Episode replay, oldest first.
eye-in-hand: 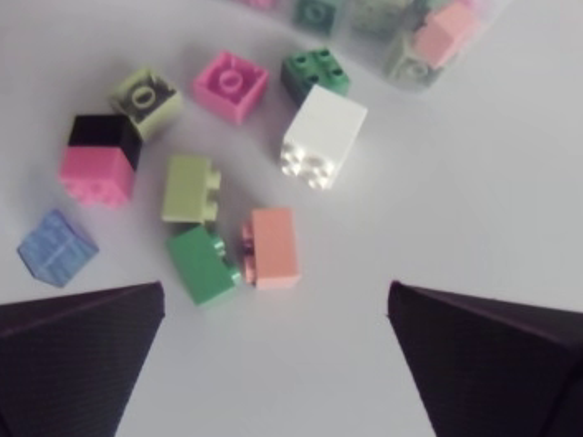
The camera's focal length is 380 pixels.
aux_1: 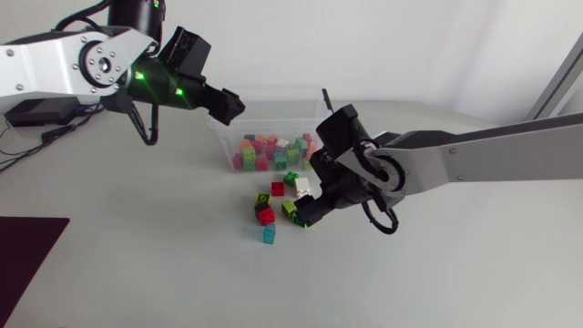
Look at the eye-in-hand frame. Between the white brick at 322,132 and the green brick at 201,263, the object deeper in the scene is the white brick.
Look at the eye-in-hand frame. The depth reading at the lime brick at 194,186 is 6.6 inches.
